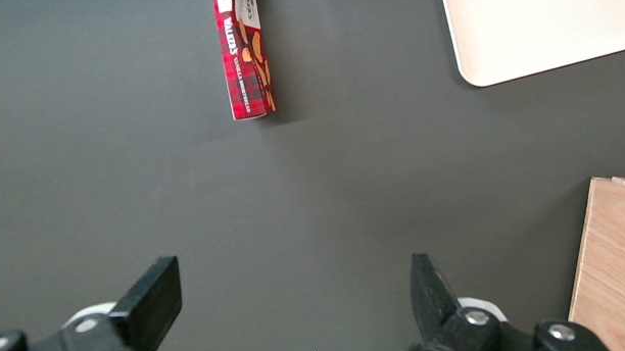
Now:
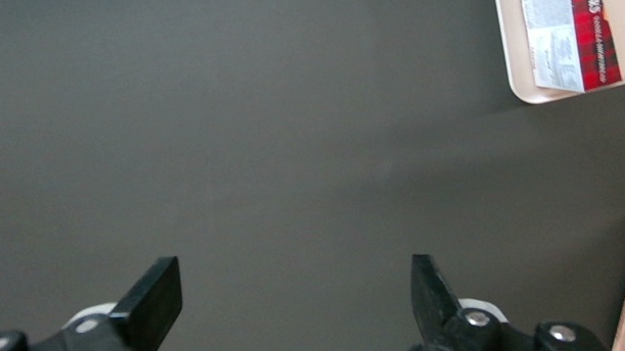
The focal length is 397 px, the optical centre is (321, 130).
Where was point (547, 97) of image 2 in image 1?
[494, 80]
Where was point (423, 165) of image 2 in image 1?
[386, 146]
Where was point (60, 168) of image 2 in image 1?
[53, 157]
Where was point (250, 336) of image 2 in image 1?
[231, 316]
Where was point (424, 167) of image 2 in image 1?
[387, 147]
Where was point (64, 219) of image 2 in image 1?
[55, 206]
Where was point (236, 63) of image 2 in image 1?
[216, 57]
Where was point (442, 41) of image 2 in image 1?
[398, 33]
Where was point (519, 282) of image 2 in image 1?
[480, 254]
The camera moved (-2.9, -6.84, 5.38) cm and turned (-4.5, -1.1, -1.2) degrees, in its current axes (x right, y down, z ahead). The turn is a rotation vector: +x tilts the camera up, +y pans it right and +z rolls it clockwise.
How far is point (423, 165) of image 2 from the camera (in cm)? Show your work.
Same point in image 1: (386, 146)
Lens distortion: small
Corrected for the turn = (386, 146) rotated by (4.5, 1.1, 1.2) degrees = (394, 116)
Parallax in y = 116 - 165 = -49 px
Pixels from centre = 116 - 130 = -14 px
Depth = (focal length · move down - pixels from centre · move ahead) / parallax = (397 · (-6.84) - (-14) · 5.38) / (-49) = (-2715.48 - (-75.32)) / (-49) = -2640.16 / (-49) = 53.9 cm
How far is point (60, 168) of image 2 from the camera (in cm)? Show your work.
Same point in image 1: (53, 157)
Lens distortion: small
Corrected for the turn = (53, 157) rotated by (4.5, 1.1, 1.2) degrees = (64, 120)
Parallax in y = 120 - 168 = -48 px
Pixels from centre = 120 - 130 = -10 px
Depth = (focal length · move down - pixels from centre · move ahead) / parallax = (397 · (-6.84) - (-10) · 5.38) / (-48) = (-2715.48 - (-53.8)) / (-48) = -2661.68 / (-48) = 55.5 cm
